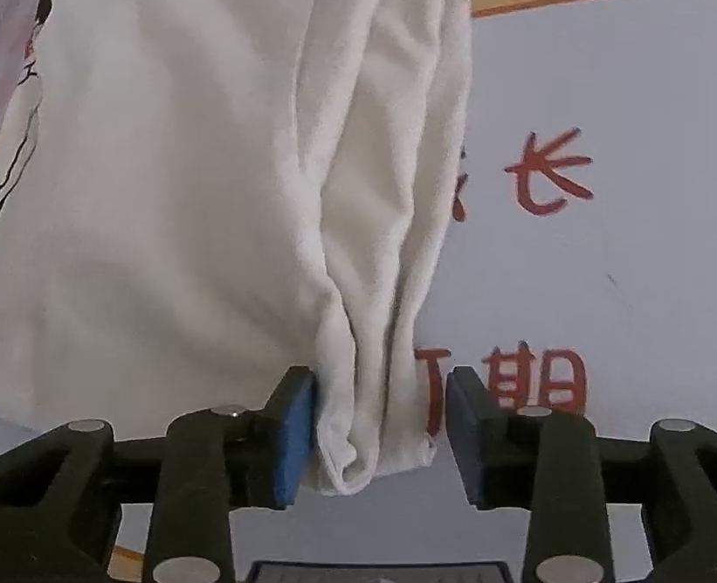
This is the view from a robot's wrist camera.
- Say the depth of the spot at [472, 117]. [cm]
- Its depth is about 19.7 centimetres.
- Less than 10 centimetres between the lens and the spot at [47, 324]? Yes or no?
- No.
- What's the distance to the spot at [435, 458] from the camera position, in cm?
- 16.8 centimetres or so.
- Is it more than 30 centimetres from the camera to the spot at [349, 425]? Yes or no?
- No.
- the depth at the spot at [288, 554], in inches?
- That's 7.1 inches.
